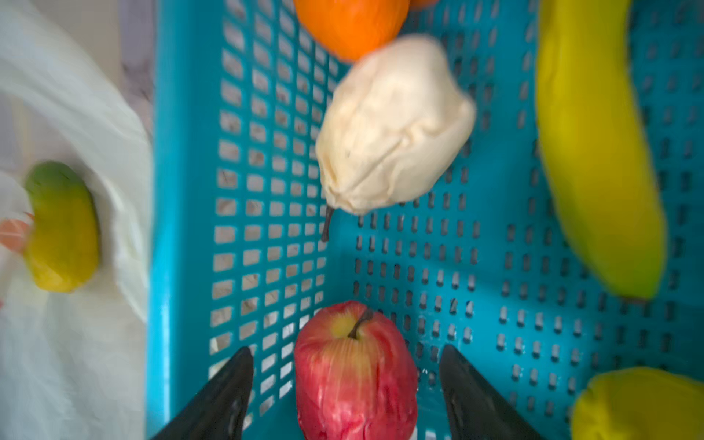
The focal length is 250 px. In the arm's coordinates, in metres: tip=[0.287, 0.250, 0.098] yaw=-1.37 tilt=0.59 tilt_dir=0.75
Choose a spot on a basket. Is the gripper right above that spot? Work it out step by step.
Basket: at (463, 261)
Going straight down, the gripper lands at: (364, 326)
Error right in the picture ≈ 0.050 m
Error up in the picture ≈ 0.027 m
Picture right, in the arm's axes = (cos(yaw), sin(yaw)) = (cos(-1.37), sin(-1.37)) = (0.199, -0.980)
Picture up, in the arm's axes = (-sin(yaw), cos(yaw)) = (0.980, 0.199)
Move = error right × picture right + error up × picture up = 0.050 × (0.199, -0.980) + 0.027 × (0.980, 0.199) = (0.036, -0.044) m
New position = tip + move = (0.287, 0.250) + (0.036, -0.044) = (0.323, 0.206) m
Distance to move = √(0.036² + (-0.044)²) = 0.057 m
Lined up (within 0.02 m)? 0.057 ≥ 0.02, so no
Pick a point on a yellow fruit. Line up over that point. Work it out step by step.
Yellow fruit: at (636, 404)
Going straight down, the gripper lands at: (364, 326)
Error right in the picture ≈ 0.109 m
Error up in the picture ≈ -0.019 m
Picture right, in the arm's axes = (cos(yaw), sin(yaw)) = (cos(-1.37), sin(-1.37)) = (0.199, -0.980)
Picture up, in the arm's axes = (-sin(yaw), cos(yaw)) = (0.980, 0.199)
Move = error right × picture right + error up × picture up = 0.109 × (0.199, -0.980) + (-0.019) × (0.980, 0.199) = (0.003, -0.111) m
New position = tip + move = (0.287, 0.250) + (0.003, -0.111) = (0.290, 0.139) m
Distance to move = √(0.003² + (-0.111)²) = 0.111 m
Lined up before moving (within 0.02 m)? 0.111 ≥ 0.02, so no
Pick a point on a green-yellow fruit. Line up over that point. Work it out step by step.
Green-yellow fruit: at (62, 251)
Going straight down, the gripper lands at: (364, 326)
Error right in the picture ≈ -0.278 m
Error up in the picture ≈ 0.027 m
Picture right, in the arm's axes = (cos(yaw), sin(yaw)) = (cos(-1.37), sin(-1.37)) = (0.199, -0.980)
Picture up, in the arm's axes = (-sin(yaw), cos(yaw)) = (0.980, 0.199)
Move = error right × picture right + error up × picture up = -0.278 × (0.199, -0.980) + 0.027 × (0.980, 0.199) = (-0.029, 0.278) m
New position = tip + move = (0.287, 0.250) + (-0.029, 0.278) = (0.258, 0.528) m
Distance to move = √((-0.029)² + 0.278²) = 0.280 m
Lined up before moving (within 0.02 m)? 0.280 ≥ 0.02, so no
